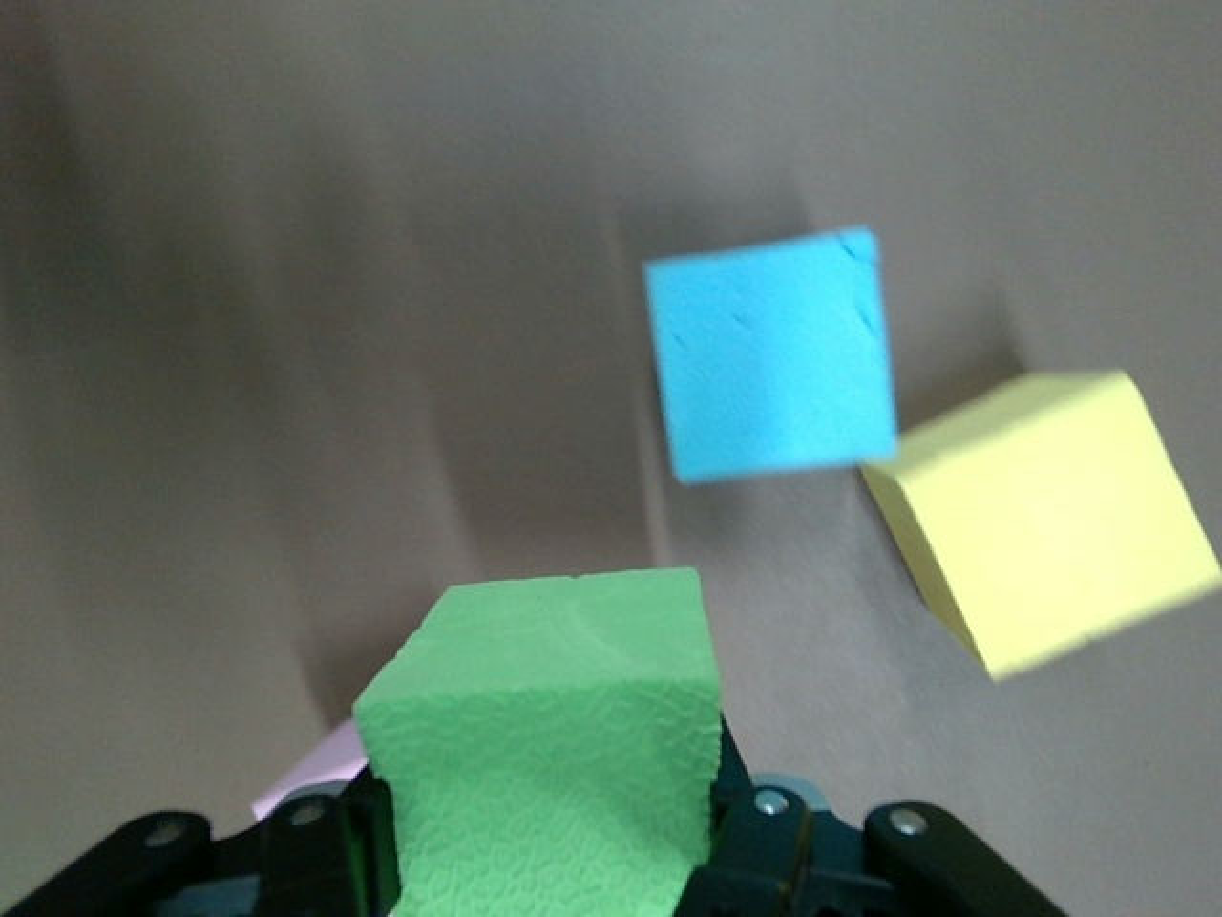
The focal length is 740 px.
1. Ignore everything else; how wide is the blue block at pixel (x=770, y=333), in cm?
I'd estimate 5.9 cm.
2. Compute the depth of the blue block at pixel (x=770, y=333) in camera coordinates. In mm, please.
That's 194 mm.
